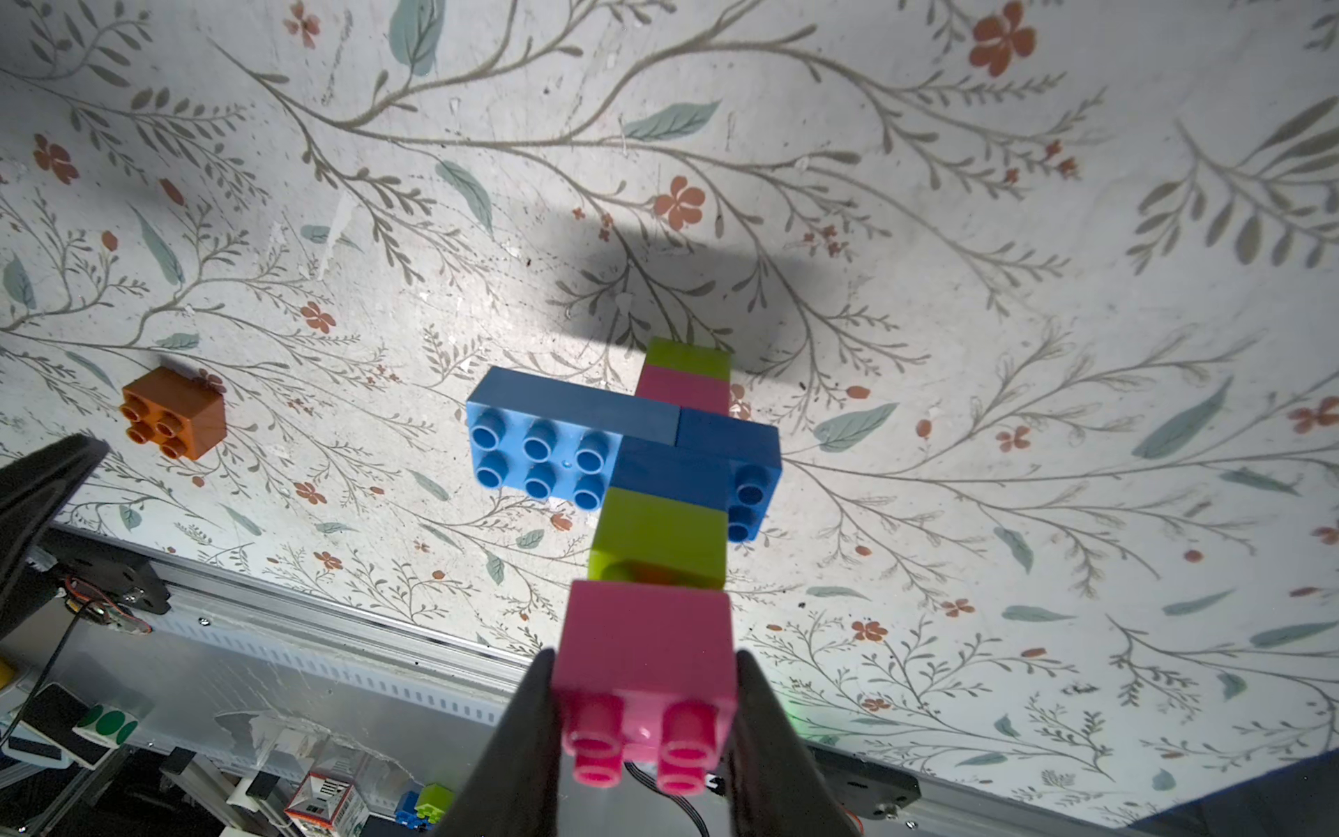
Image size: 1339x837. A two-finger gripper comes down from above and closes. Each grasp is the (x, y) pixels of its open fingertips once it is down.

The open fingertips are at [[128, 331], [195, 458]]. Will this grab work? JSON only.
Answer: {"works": true}

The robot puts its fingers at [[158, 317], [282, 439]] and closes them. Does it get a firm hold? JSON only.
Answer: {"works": false, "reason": "misses"}

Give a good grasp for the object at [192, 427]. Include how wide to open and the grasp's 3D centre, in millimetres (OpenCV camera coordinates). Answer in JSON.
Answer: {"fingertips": [[121, 349], [243, 459]], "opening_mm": 69, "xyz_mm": [-239, -1, 241]}

